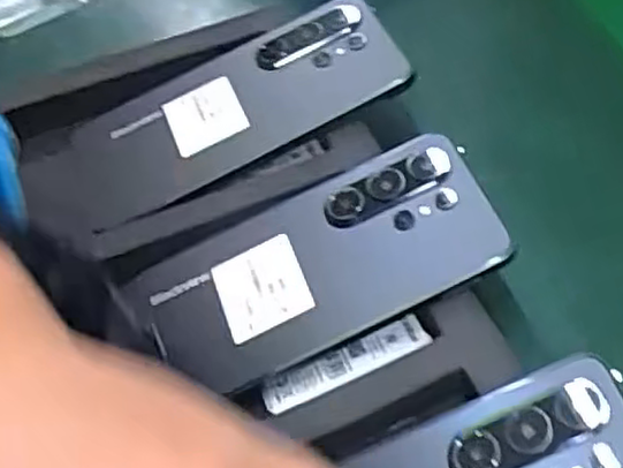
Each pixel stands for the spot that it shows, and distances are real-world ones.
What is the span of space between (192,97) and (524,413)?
9.38 inches

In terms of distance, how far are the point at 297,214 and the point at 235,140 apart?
0.06 metres

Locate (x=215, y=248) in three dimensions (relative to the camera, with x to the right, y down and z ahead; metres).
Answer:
(-0.041, 0.006, 0.357)

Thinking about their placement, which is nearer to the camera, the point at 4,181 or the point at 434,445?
the point at 4,181

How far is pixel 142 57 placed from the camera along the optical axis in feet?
1.47

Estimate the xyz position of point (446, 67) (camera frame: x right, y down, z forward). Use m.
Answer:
(0.080, -0.099, 0.451)

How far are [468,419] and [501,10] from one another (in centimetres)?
28.8

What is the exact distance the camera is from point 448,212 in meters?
0.33

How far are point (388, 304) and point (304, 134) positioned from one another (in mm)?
110

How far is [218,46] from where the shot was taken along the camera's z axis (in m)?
0.44

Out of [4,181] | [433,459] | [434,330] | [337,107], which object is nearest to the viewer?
[4,181]

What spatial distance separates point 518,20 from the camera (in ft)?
1.50

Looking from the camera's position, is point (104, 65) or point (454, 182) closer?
point (454, 182)

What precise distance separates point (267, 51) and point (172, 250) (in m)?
0.12

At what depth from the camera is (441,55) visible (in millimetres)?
459

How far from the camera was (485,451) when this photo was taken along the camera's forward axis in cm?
27.0

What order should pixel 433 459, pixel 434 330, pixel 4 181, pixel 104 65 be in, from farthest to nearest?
pixel 104 65, pixel 434 330, pixel 433 459, pixel 4 181

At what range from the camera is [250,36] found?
0.43 metres

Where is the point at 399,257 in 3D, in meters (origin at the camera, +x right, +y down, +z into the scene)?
(0.038, 0.010, 0.330)

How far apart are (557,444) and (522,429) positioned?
1.3cm

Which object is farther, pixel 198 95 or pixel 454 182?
pixel 198 95

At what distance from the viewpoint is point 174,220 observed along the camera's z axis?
371 mm

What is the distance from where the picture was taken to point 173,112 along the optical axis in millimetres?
415
